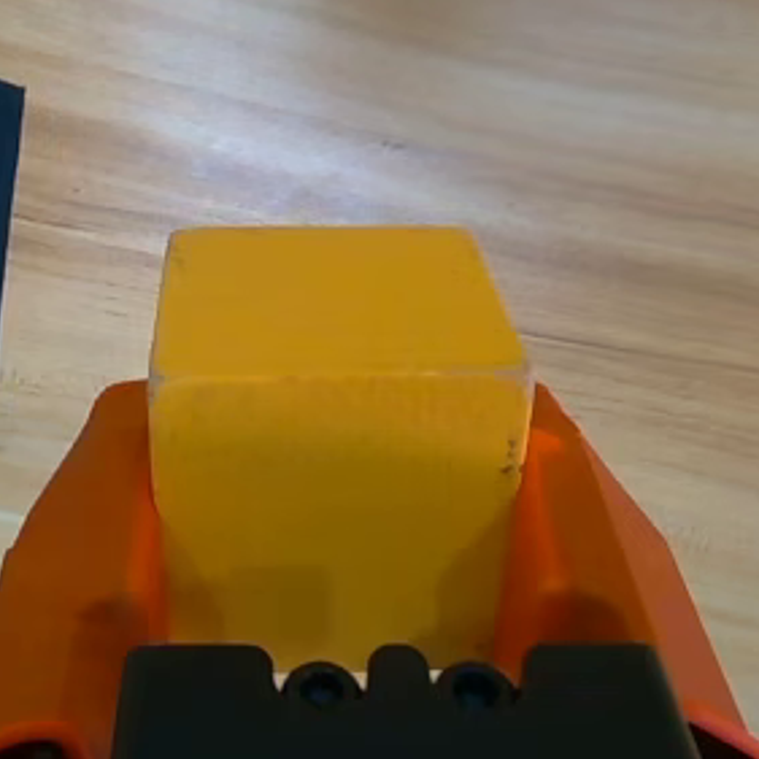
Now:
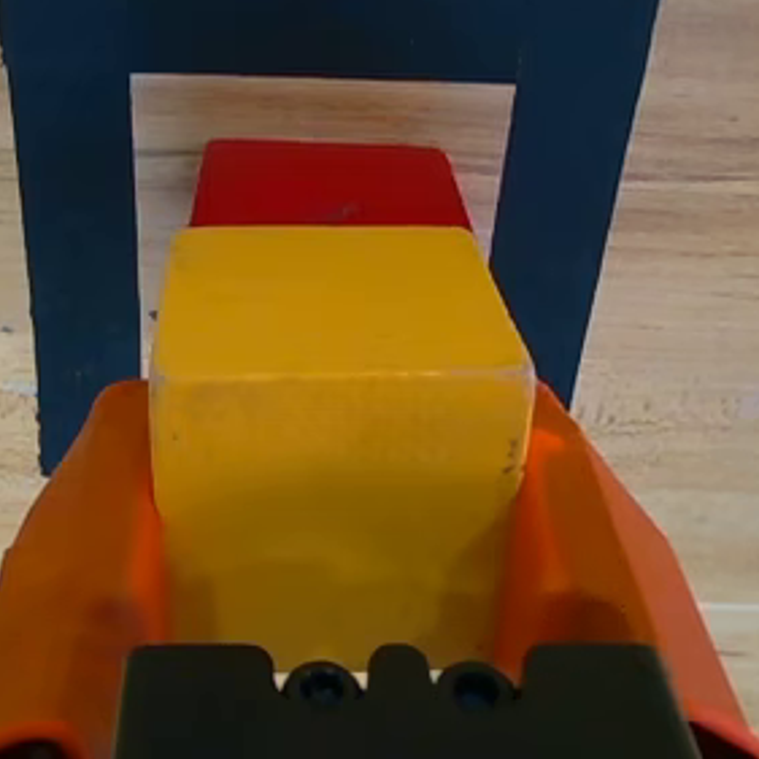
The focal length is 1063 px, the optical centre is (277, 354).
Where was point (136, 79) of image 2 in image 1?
out of view
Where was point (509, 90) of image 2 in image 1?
out of view
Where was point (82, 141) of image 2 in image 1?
out of view
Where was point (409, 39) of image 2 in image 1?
out of view
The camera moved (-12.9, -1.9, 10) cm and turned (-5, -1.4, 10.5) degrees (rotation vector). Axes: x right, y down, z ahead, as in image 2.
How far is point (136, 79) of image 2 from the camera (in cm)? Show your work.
Match in image 1: out of view, so can't triangulate
Depth by eye ≈ 17.1 cm
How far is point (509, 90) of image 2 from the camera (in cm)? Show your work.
Match in image 1: out of view, so can't triangulate
Depth by eye ≈ 17.0 cm
